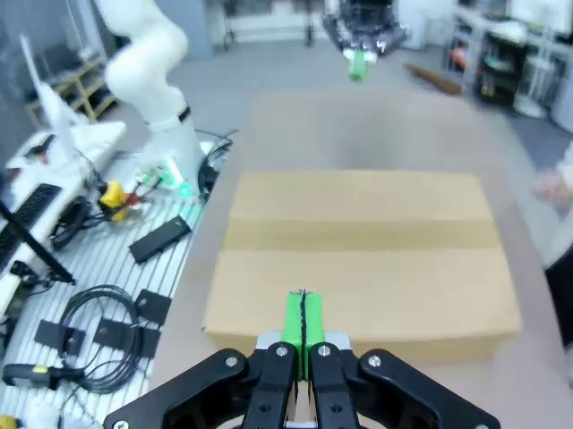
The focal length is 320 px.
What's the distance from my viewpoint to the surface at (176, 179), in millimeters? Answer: 811
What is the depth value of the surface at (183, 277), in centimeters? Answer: 48.1
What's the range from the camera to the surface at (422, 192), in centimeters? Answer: 40.9
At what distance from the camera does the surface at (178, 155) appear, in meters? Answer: 0.773
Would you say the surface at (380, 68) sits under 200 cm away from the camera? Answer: Nope
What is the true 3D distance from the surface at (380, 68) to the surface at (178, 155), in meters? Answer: 2.794
